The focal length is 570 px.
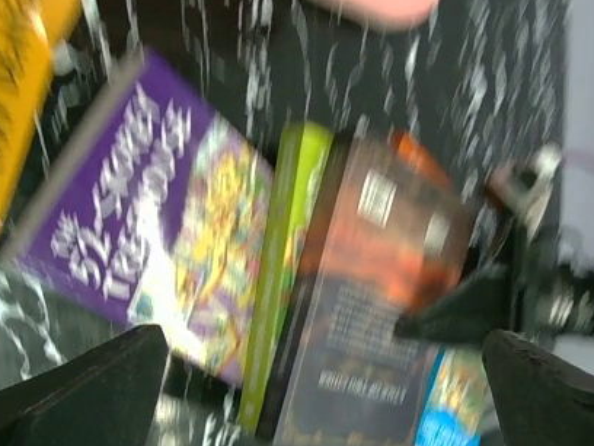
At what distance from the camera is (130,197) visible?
31.1 centimetres

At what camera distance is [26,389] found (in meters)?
0.097

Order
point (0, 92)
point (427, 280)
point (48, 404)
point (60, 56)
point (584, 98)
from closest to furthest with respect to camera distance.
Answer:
point (48, 404), point (0, 92), point (60, 56), point (427, 280), point (584, 98)

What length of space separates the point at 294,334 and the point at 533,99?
1.716ft

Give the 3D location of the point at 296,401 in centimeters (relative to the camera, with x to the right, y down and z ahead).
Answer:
(0.0, 11.0, 34.3)

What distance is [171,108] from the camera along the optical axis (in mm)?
326

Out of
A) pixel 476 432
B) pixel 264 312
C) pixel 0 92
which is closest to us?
pixel 0 92

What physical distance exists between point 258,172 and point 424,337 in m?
0.165

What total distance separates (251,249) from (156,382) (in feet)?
0.749

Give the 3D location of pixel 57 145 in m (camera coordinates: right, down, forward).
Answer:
(-0.124, -0.040, 0.305)

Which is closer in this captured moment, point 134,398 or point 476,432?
point 134,398

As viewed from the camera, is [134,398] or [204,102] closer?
[134,398]

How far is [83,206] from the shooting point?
294 mm

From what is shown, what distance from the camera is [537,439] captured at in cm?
10.8

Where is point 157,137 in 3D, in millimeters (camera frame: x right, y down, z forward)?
(-76, -46, 322)

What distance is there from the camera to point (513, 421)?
0.123 metres

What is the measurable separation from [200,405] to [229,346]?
48mm

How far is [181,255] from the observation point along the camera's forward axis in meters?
0.335

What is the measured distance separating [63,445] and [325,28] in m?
0.401

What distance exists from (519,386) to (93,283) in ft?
0.774

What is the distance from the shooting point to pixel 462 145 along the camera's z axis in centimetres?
59.3

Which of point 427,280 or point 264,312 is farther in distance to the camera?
point 427,280

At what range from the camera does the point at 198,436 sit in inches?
14.65
